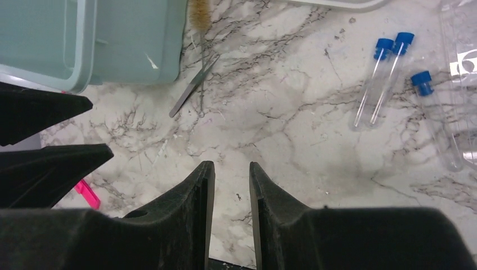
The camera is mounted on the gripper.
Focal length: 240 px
quick check: the teal bin at (83, 53) left or right of the tool tip
Tell me briefly. Left, judging by the image.
quick check: the wiry brush at (201, 21) left or right of the tool tip
Tell me briefly. Left, judging by the image.
How far forward, along the gripper's axis, is the wiry brush at (201, 21) from the tips of the jaws in cm? Tell me briefly. Something like 24.3 cm.
